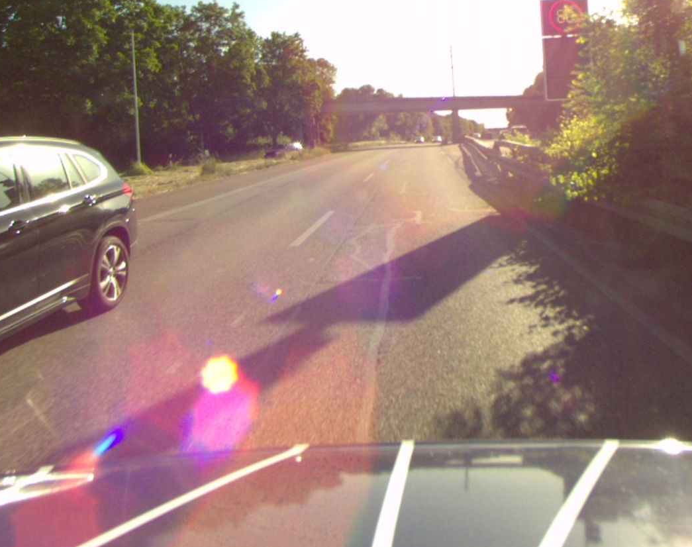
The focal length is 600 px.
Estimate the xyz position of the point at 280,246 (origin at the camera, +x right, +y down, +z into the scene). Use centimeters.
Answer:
(-97, -47, 963)

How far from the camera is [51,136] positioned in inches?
1937

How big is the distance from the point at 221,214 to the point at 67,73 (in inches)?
1377

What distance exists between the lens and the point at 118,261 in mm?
6168

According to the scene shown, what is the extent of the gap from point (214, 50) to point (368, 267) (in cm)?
4732

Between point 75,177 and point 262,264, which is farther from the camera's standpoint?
point 262,264

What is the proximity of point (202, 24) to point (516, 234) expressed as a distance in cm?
5081

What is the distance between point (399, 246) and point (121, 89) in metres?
39.9

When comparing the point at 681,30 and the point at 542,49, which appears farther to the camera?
the point at 542,49

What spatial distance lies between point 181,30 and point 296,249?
4966 centimetres

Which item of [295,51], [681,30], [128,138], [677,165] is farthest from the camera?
[295,51]

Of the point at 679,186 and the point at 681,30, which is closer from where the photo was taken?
the point at 679,186

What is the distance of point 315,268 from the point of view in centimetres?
797

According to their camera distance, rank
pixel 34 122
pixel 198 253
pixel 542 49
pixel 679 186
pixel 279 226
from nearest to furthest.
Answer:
pixel 679 186, pixel 198 253, pixel 279 226, pixel 542 49, pixel 34 122

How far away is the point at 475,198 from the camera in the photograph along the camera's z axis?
48.8ft

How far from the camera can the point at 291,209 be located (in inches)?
560

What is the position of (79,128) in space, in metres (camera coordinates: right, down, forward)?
(-19.40, -10.77, 45.30)

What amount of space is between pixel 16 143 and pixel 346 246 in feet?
165

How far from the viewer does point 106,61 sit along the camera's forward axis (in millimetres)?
45503

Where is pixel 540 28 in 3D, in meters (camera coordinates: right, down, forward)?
(5.04, -6.24, 14.22)

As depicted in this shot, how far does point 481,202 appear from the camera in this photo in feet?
45.6

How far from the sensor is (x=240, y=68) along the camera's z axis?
50865mm

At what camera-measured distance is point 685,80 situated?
5.77 m
